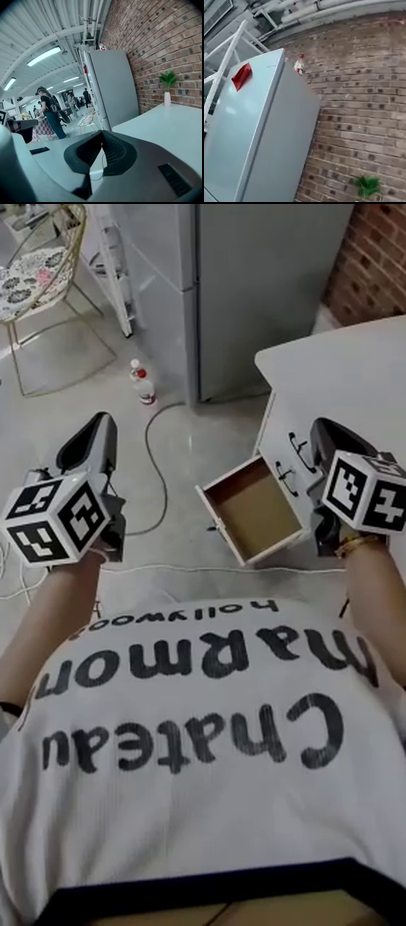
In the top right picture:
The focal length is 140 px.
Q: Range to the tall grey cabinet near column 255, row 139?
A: 59.1 cm
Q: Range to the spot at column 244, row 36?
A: 123.6 cm
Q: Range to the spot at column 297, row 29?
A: 199.1 cm
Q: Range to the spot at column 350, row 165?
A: 89.7 cm
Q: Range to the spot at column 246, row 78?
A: 81.1 cm
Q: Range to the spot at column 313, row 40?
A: 172.6 cm
